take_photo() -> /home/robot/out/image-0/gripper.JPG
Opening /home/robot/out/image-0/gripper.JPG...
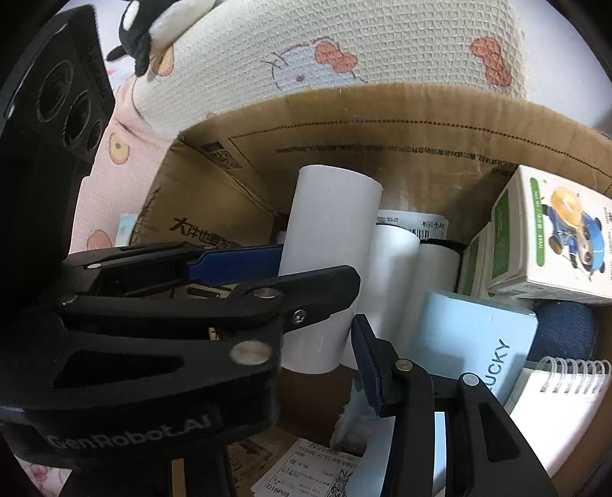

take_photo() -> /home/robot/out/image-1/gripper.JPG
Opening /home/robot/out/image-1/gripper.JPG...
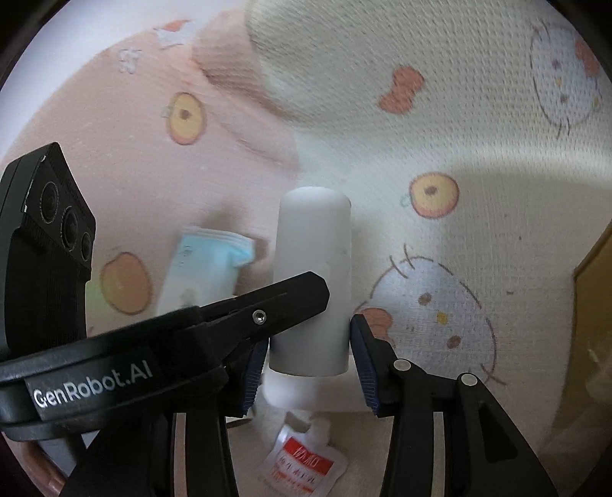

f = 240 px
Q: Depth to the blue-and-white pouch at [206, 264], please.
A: about 20.8 centimetres
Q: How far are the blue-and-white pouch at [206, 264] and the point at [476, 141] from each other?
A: about 30.9 centimetres
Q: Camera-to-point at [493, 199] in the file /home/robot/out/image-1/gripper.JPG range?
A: about 16.4 centimetres
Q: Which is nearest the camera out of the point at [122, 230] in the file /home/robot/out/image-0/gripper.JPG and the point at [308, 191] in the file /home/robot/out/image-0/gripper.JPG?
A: the point at [308, 191] in the file /home/robot/out/image-0/gripper.JPG
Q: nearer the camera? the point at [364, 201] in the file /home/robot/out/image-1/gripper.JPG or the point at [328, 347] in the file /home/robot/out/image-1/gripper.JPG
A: the point at [328, 347] in the file /home/robot/out/image-1/gripper.JPG
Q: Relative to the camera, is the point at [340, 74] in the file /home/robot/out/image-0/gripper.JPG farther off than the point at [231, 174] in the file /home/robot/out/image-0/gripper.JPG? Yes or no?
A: yes
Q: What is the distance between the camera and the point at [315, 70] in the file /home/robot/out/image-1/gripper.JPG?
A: about 17.0 centimetres
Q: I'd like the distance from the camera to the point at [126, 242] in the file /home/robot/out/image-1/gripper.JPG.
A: about 20.1 centimetres
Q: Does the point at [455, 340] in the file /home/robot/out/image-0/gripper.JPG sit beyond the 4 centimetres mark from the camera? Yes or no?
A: yes
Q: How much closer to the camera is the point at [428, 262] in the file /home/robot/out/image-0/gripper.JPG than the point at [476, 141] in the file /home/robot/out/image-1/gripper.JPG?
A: 2.5 centimetres
